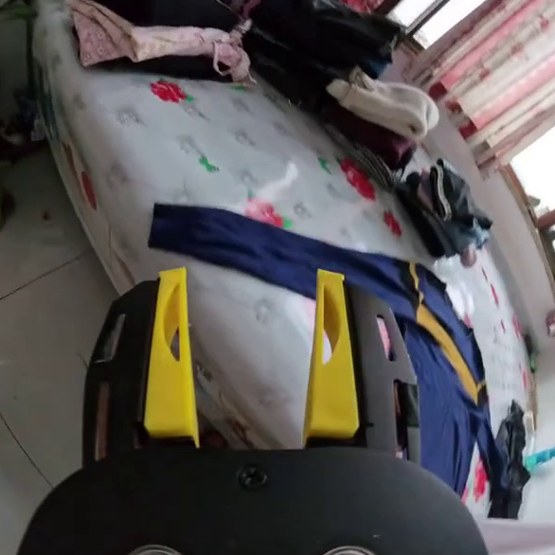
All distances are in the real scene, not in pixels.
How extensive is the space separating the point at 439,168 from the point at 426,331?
407mm

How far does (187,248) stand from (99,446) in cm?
26.5

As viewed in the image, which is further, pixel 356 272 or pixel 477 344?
pixel 477 344

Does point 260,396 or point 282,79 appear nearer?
point 260,396

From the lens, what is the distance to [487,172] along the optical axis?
125.7 centimetres

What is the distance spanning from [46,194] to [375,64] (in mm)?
1220

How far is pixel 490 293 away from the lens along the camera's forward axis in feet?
3.452

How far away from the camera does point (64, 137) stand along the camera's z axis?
346 millimetres

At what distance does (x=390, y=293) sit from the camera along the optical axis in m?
0.488

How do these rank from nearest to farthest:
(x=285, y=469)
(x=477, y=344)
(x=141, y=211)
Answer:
(x=285, y=469), (x=141, y=211), (x=477, y=344)

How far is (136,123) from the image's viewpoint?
319 mm

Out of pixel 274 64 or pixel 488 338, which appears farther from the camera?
pixel 488 338

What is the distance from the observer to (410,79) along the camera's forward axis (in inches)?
48.65

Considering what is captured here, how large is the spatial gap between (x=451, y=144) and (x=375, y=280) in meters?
1.458

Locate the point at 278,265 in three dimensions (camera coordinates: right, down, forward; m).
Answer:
(0.002, -0.016, 0.361)

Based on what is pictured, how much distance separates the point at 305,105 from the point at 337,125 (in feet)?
0.318

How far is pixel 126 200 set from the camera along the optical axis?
29.4cm

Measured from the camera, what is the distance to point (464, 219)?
0.572m

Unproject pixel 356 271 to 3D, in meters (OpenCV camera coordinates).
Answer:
(0.139, -0.011, 0.459)

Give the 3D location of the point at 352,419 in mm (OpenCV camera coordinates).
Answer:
(21, 38, 65)

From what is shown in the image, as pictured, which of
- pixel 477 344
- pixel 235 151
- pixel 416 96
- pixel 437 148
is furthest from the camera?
pixel 437 148

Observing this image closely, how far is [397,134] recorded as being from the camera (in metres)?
0.561

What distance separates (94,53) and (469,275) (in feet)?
4.237
